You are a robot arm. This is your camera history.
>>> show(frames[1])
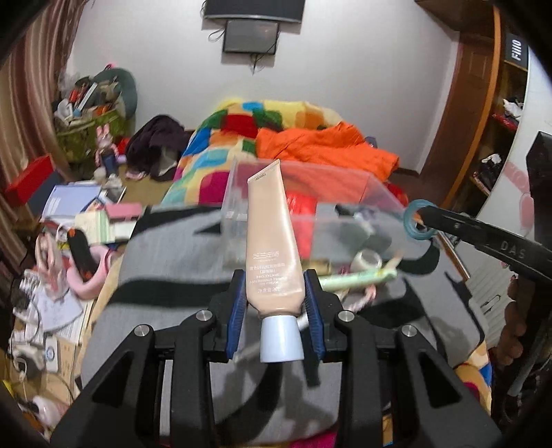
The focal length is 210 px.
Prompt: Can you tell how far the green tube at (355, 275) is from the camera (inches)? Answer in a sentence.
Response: The green tube at (355, 275) lies at roughly 9.2 inches from the camera.

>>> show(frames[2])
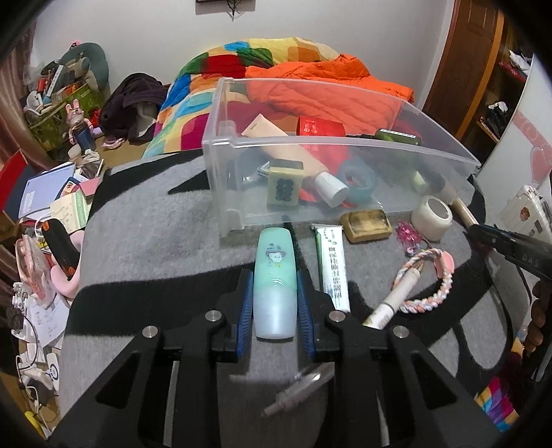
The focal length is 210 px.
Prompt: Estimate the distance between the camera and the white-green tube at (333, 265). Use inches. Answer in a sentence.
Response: From the viewpoint of this photo, the white-green tube at (333, 265) is 4.9 inches away.

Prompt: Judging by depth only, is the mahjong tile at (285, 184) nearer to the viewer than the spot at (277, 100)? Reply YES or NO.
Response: YES

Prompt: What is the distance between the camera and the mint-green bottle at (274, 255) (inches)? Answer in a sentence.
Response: From the viewpoint of this photo, the mint-green bottle at (274, 255) is 4.9 inches away.

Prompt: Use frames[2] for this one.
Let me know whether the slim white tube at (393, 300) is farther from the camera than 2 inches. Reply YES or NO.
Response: YES

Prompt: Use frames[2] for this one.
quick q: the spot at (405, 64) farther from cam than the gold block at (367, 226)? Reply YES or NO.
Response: YES

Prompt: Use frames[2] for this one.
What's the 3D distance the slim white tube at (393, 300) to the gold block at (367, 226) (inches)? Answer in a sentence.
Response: Between the slim white tube at (393, 300) and the gold block at (367, 226), the distance is 2.4 inches.

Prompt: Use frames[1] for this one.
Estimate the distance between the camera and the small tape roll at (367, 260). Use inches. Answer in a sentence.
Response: The small tape roll at (367, 260) appears at a camera distance of 10.1 inches.

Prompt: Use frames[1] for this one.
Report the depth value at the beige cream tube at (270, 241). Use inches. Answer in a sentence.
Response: From the lens, the beige cream tube at (270, 241) is about 4.9 inches away.

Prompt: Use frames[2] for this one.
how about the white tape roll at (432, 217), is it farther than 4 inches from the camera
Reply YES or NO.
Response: YES

